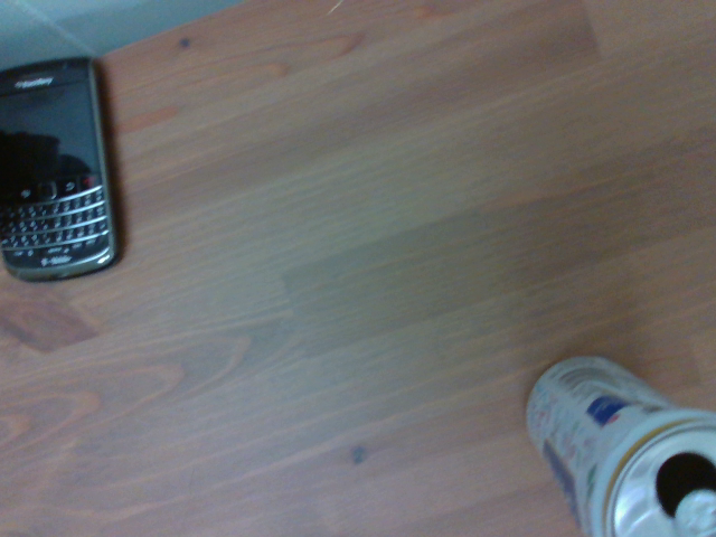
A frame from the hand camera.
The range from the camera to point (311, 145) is 34.9 cm.
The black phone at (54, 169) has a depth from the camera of 35.0 cm.
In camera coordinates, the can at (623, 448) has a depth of 22.3 cm.
